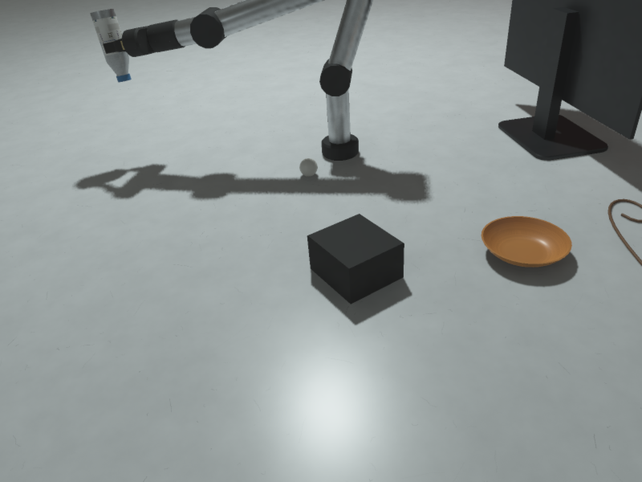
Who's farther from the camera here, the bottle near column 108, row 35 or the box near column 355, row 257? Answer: The bottle, I'd say.
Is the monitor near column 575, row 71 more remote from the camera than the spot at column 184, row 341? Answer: Yep
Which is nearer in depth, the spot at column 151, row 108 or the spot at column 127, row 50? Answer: The spot at column 127, row 50 is nearer the lens.
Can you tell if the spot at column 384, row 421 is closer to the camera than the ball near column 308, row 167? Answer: Yep
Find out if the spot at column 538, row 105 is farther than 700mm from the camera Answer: Yep
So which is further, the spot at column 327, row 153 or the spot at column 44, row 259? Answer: That's the spot at column 327, row 153.
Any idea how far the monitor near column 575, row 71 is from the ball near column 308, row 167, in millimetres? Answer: I'd say 590mm.
